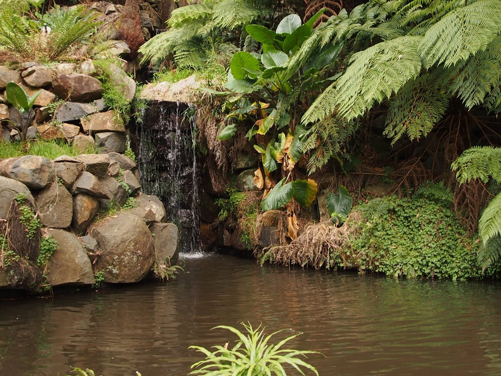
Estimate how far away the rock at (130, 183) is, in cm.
650.0
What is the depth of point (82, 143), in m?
6.863
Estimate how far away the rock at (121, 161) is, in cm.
678.1
